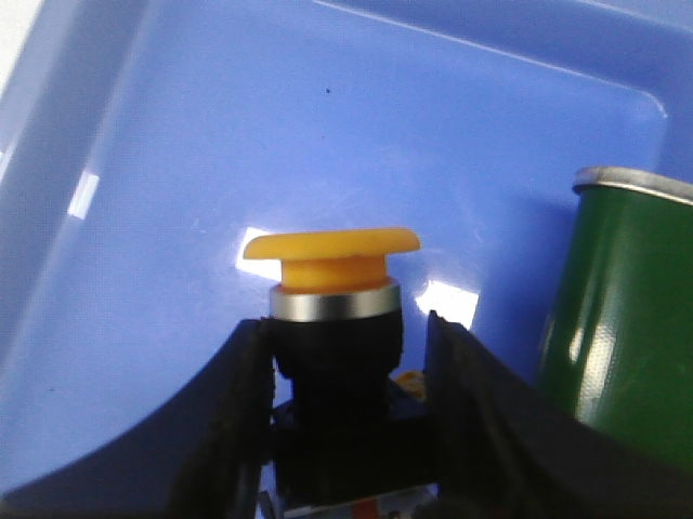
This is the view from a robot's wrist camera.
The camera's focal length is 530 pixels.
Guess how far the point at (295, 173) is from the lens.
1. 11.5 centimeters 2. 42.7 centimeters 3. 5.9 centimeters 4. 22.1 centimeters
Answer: 4. 22.1 centimeters
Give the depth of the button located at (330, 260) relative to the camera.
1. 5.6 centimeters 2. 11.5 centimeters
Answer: 2. 11.5 centimeters
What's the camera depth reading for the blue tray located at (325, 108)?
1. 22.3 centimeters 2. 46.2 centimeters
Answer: 1. 22.3 centimeters
